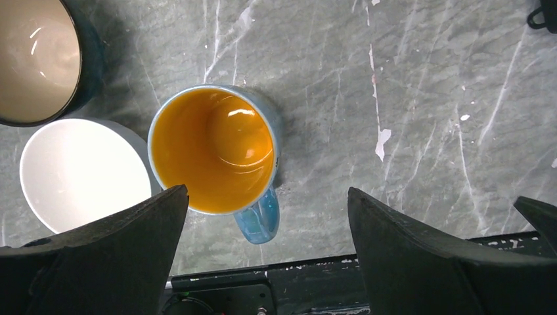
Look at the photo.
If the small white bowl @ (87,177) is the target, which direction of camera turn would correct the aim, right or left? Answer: left
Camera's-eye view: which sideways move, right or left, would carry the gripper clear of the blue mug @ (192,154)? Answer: right
